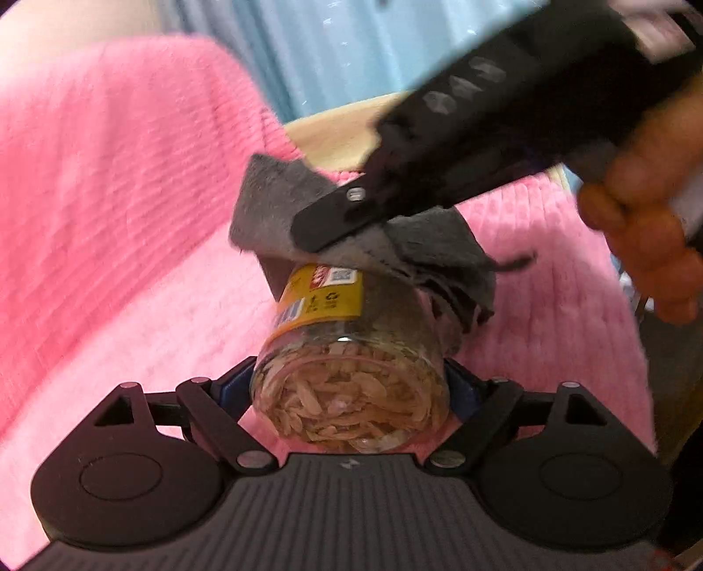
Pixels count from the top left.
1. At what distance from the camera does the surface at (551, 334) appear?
~0.187 m.
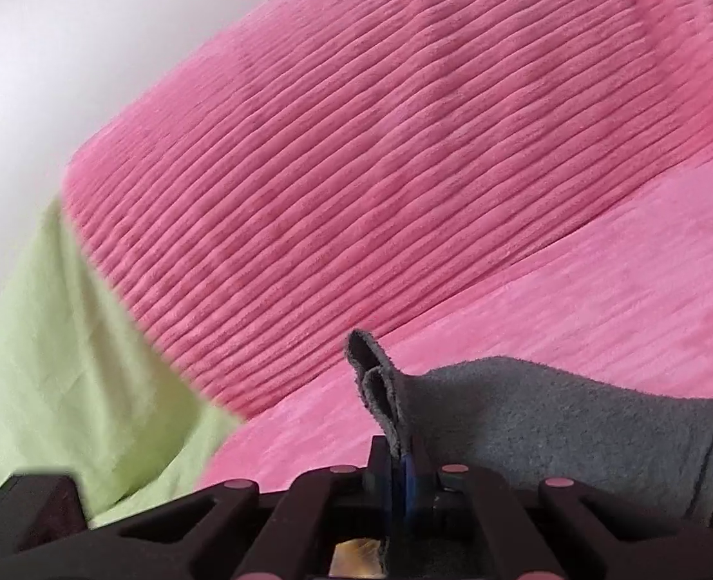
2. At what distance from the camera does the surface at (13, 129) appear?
~0.677 m.
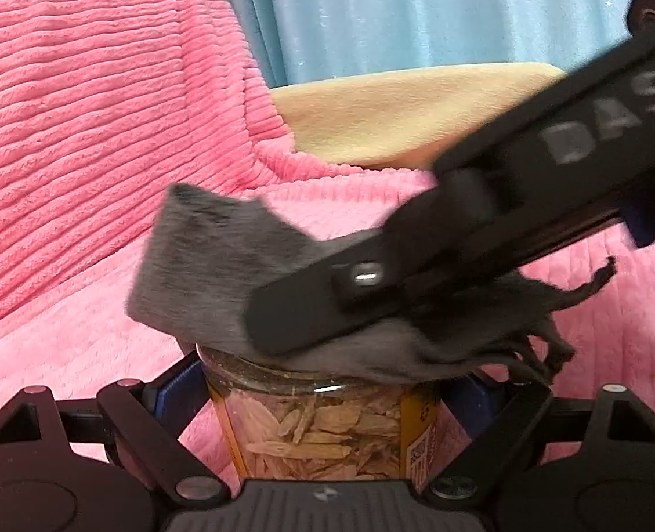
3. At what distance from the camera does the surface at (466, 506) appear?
~0.057 m.
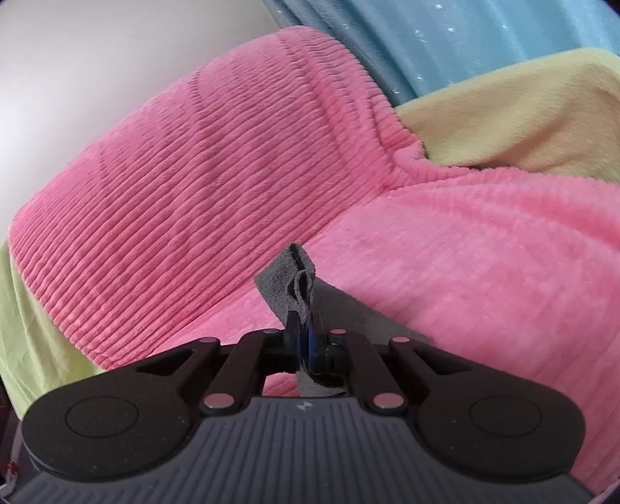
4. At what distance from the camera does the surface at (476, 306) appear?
~0.187 m.
